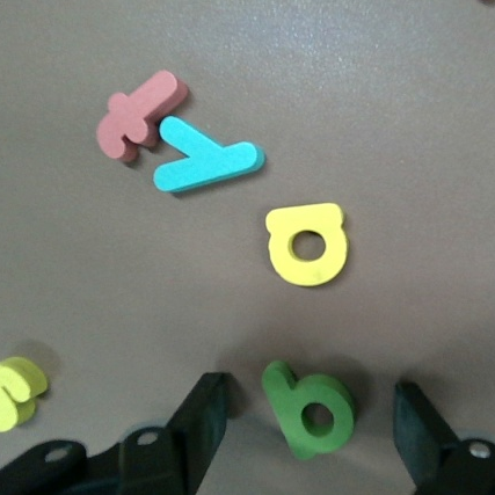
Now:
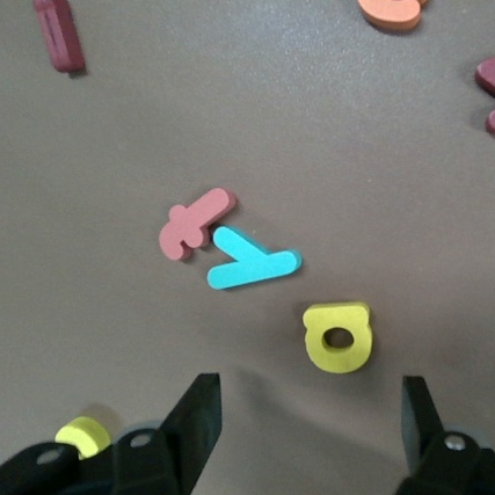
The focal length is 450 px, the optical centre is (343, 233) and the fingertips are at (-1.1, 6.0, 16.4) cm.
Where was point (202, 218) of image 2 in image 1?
[146, 107]
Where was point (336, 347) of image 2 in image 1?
[305, 257]
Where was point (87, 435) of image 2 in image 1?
[18, 375]
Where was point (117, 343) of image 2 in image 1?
[53, 267]
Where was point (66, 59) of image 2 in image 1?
out of view
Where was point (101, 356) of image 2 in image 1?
[34, 283]
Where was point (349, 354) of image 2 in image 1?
[320, 262]
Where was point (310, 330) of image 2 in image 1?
[274, 235]
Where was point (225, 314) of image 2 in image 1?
[176, 226]
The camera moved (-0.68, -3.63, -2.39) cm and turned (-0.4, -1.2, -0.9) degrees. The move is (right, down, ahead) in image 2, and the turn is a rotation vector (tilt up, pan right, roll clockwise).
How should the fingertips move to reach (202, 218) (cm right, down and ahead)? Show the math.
In image 1: (146, 107)
Lens distortion: small
Corrected for the turn = (146, 107) rotated by (0.4, 1.2, 0.9) degrees = (159, 102)
Shift in y = 102 - 218 = -116 px
Pixels from centre = 102 - 233 = -131 px
Depth = (focal length * move down - pixels from centre * move ahead) / shift = (450 * (-3.63) - (-131) * (-2.39)) / (-116) = (-1633.5 - 313.09) / (-116) = -1946.59 / (-116) = 16.8 cm
Right of the camera = (x - centre x) * depth / focal length = (202 - 343) * 16.8 / 450 = -5.3 cm
Down from the camera = (y - centre y) * depth / focal length = (218 - 233) * 16.8 / 450 = -0.6 cm
From the fingertips = (right, down, depth) - fingertips = (-5.3, -0.6, 16.8) - (-1.1, 6.0, 16.4) = (-4.2, -6.6, 0.4) cm
Would closing now pinch that exact spot? no
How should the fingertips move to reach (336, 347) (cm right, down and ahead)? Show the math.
In image 1: (305, 257)
Lens distortion: small
Corrected for the turn = (305, 257) rotated by (0.4, 1.2, 0.9) degrees = (314, 253)
Shift in y = 253 - 347 = -94 px
Pixels from centre = 253 - 233 = 20 px
Depth = (focal length * move down - pixels from centre * move ahead) / shift = (450 * (-3.63) - 20 * (-2.39)) / (-94) = (-1633.5 - (-47.8)) / (-94) = -1585.7 / (-94) = 16.9 cm
Right of the camera = (x - centre x) * depth / focal length = (336 - 343) * 16.9 / 450 = -0.3 cm
Down from the camera = (y - centre y) * depth / focal length = (347 - 233) * 16.9 / 450 = 4.3 cm
From the fingertips = (right, down, depth) - fingertips = (-0.3, 4.3, 16.9) - (-1.1, 6.0, 16.4) = (0.8, -1.7, 0.5) cm
Would closing now pinch that exact spot? maybe
